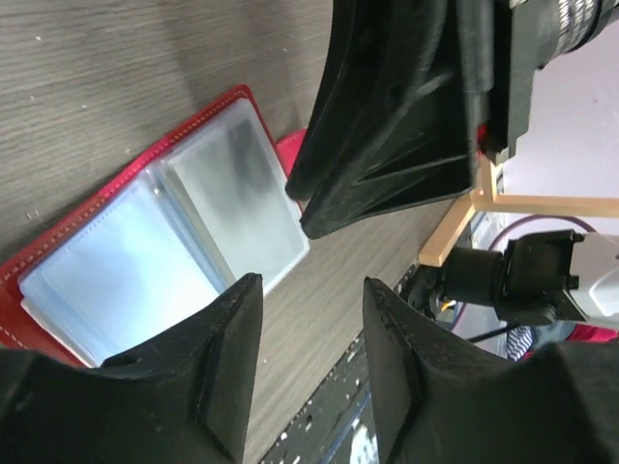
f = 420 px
Compute the depth of the surface at (337,430) in camera coordinates. Round it. approx. 33 cm
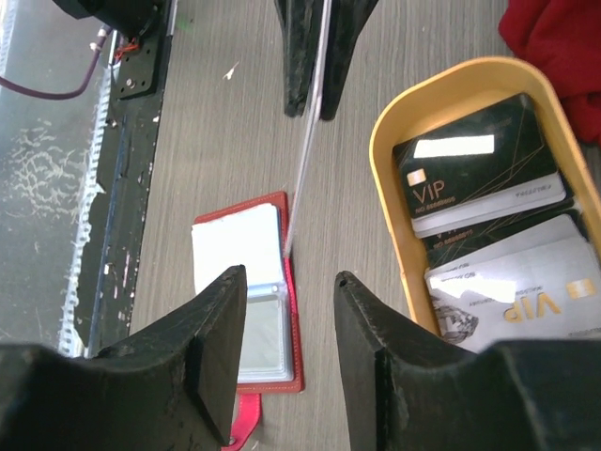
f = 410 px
Compute the depth of the surface at (230,87) in camera coordinates. Round it. approx. 40 cm
